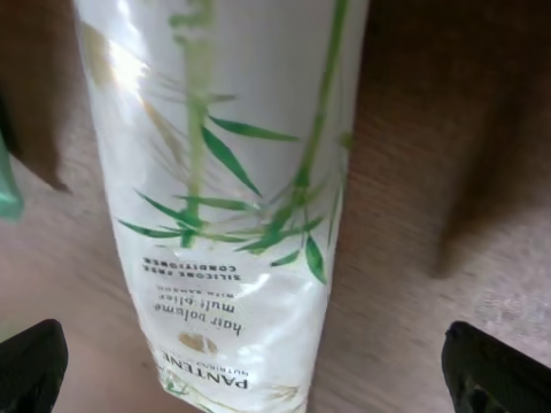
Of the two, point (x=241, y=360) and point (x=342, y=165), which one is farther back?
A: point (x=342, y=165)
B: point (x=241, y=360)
B
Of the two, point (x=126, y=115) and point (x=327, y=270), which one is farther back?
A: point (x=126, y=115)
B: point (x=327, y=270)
B
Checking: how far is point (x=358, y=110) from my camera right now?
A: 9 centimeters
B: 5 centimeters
A
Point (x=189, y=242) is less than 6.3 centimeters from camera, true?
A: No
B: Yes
A
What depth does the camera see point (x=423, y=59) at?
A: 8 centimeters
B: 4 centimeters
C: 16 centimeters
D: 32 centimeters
A
